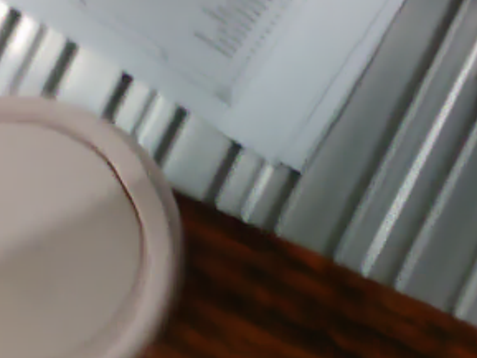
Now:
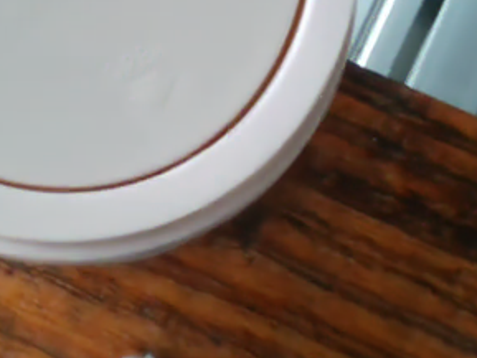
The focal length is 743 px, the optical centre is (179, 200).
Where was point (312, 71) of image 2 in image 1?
[144, 324]
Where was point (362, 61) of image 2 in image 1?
[245, 213]
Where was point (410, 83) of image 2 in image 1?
[277, 229]
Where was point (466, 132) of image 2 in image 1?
[313, 267]
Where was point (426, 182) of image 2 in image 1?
[284, 299]
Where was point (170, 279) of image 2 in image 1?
out of view
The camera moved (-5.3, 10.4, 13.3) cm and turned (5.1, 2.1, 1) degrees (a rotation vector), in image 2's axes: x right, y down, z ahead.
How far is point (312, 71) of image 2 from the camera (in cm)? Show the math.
Match in image 1: (144, 324)
Lens distortion: small
Corrected for the turn = (144, 324) rotated by (-5.1, -2.1, -1) degrees = (118, 394)
Parallax in y = 394 - 71 = 323 px
Pixels from centre = 394 - 200 = 194 px
Depth = (focal length * move down - pixels from centre * move ahead) / parallax = (743 * 10.4 - 194 * 13.3) / 323 = (7727.2 - 2580.2) / 323 = 5147 / 323 = 15.9 cm
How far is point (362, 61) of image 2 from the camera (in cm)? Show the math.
Match in image 1: (245, 213)
Lens distortion: small
Corrected for the turn = (245, 213) rotated by (-5.1, -2.1, -1) degrees = (219, 278)
Parallax in y = 278 - 61 = 217 px
Pixels from centre = 278 - 200 = 78 px
Depth = (focal length * move down - pixels from centre * move ahead) / parallax = (743 * 10.4 - 78 * 13.3) / 217 = (7727.2 - 1037.4) / 217 = 6689.8 / 217 = 30.8 cm
